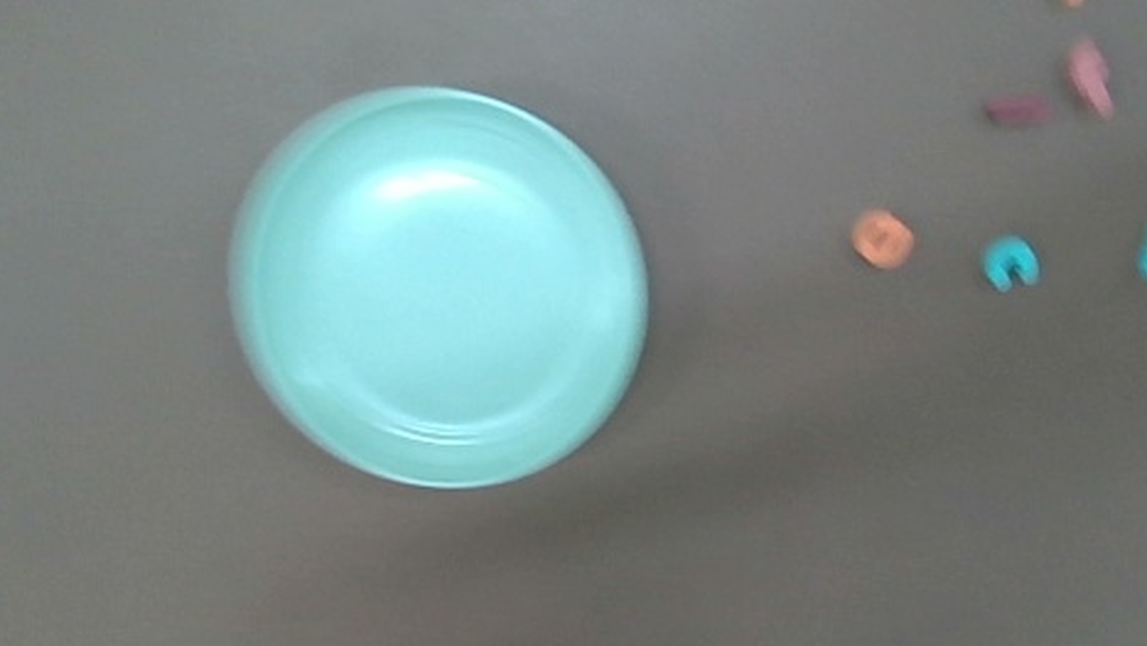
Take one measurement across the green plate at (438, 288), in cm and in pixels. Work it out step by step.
Actual size ≈ 19.7 cm
Edges: (438, 89), (438, 487)
Apparent size = 487 - 89 = 398 px
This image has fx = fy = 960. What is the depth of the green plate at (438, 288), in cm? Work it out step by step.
Distance from the camera = focal length × actual size / apparent size = 960 × 19.7 / 398 = 47.5 cm
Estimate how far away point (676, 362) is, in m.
0.510
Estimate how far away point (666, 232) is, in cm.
49.0
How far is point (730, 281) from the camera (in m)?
0.498
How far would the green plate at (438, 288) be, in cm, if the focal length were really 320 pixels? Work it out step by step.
Distance from the camera = focal length × actual size / apparent size = 320 × 19.7 / 398 = 15.8 cm
